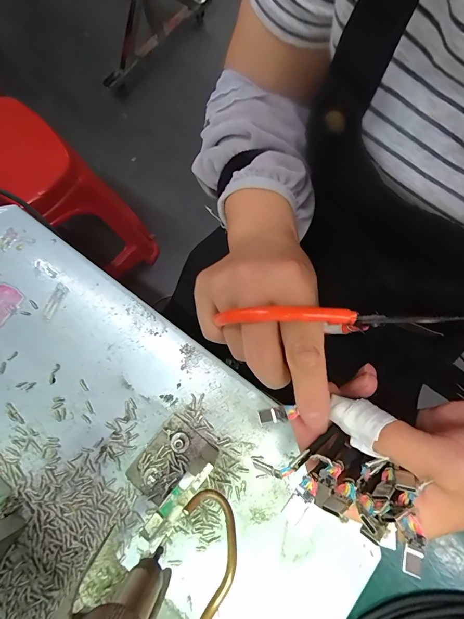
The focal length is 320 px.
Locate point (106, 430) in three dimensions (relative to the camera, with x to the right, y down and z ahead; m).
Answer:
(-0.086, 0.083, 0.215)

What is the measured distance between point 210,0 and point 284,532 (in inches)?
71.77

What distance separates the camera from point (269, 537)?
197mm

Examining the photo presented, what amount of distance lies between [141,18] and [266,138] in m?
1.191

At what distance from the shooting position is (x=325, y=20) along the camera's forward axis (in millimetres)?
206

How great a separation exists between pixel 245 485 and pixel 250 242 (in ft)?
0.517

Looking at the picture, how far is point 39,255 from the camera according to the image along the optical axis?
0.245 m

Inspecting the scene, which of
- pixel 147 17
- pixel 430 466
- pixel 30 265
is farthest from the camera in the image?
pixel 147 17

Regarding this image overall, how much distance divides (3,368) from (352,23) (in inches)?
11.81

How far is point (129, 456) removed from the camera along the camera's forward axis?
21.1cm

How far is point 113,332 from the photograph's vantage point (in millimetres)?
231

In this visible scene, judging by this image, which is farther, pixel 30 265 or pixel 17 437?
pixel 30 265

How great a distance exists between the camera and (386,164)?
0.205 meters

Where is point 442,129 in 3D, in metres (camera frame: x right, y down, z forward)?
(0.125, -0.107, 0.187)

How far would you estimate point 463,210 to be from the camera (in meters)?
0.187

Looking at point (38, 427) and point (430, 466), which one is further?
point (38, 427)

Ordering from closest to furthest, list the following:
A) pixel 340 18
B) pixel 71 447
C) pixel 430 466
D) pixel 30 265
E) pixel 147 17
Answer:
1. pixel 430 466
2. pixel 340 18
3. pixel 71 447
4. pixel 30 265
5. pixel 147 17

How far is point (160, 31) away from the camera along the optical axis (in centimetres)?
113.3

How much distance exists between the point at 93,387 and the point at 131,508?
0.083 metres

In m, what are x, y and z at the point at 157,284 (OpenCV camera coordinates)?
(-0.259, -0.088, 1.094)

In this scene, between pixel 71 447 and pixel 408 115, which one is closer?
pixel 408 115

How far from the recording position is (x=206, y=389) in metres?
0.219

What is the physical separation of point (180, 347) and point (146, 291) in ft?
2.903
